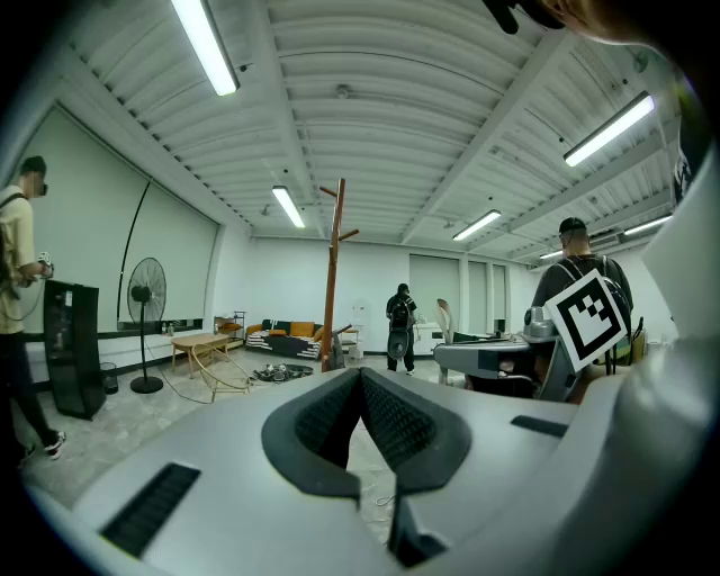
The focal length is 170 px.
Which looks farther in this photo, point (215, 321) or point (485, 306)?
point (485, 306)

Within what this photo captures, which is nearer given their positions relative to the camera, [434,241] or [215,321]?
[215,321]

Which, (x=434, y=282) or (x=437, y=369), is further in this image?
(x=434, y=282)

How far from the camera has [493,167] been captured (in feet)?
6.171

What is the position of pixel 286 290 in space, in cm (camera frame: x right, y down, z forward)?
(-217.7, 9.8, 476.0)

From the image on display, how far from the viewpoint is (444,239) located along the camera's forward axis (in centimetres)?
486.1

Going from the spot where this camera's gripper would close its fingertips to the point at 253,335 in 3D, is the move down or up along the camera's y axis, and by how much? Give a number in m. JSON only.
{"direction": "down", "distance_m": 1.168}

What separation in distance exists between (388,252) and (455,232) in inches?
78.97

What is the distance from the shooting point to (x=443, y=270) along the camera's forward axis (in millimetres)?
5256

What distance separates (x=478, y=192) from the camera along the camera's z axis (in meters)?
2.555

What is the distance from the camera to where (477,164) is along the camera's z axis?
6.363ft

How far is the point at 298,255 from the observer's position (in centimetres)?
489.5

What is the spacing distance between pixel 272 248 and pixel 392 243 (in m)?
3.631

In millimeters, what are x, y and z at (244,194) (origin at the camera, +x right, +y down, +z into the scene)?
(-2453, -1980, 2940)

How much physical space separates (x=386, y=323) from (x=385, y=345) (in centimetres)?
64.7

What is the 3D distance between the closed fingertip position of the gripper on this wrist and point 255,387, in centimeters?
297.2

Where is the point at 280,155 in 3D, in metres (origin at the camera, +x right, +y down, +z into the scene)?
(-1.206, -1.988, 2.059)

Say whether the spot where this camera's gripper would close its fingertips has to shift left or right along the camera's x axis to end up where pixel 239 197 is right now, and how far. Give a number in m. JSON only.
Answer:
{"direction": "left", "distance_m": 2.690}

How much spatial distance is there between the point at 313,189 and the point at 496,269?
21.648ft

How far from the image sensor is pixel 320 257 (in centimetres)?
491.9

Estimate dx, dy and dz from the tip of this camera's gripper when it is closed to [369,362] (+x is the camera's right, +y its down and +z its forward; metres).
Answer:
(0.203, 1.762, 3.794)

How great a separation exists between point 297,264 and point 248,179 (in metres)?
2.714

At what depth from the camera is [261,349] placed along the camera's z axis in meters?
3.912

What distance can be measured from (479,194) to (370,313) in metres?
3.848

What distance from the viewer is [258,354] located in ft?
11.842
